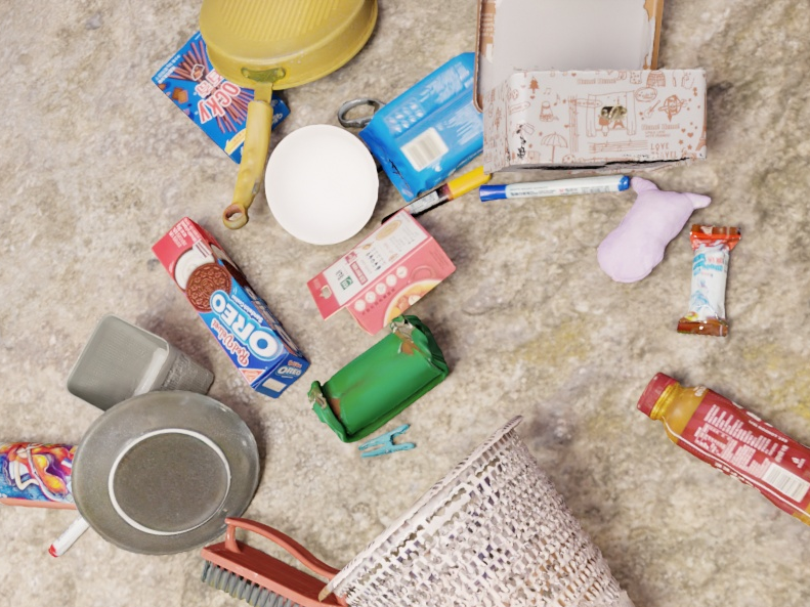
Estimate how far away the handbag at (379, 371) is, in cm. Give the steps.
Edge pixels: (322, 422), (434, 338)
True size ≈ 13.2 cm
Apparent size = √((434 - 322)² + (422 - 338)²) = 140 px
Focal length ≈ 940 px
Distance from the camera = focal length · true size / apparent size = 940 · 13.2 / 140 = 88.6 cm
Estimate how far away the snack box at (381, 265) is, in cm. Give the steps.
Edge pixels: (322, 318), (431, 234)
True size ≈ 13.3 cm
Apparent size = √((431 - 322)² + (318 - 234)²) = 138 px
Distance from the camera = focal length · true size / apparent size = 940 · 13.3 / 138 = 90.6 cm
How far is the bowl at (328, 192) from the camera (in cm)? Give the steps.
Edge pixels: (321, 124), (321, 245)
True size ≈ 12.4 cm
Apparent size = 245 - 124 = 121 px
Distance from the camera = focal length · true size / apparent size = 940 · 12.4 / 121 = 96.3 cm
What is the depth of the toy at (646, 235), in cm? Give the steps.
Edge pixels: (670, 191), (626, 283)
True size ≈ 9.6 cm
Apparent size = √((670 - 626)² + (283 - 191)²) = 102 px
Distance from the camera = focal length · true size / apparent size = 940 · 9.6 / 102 = 88.5 cm
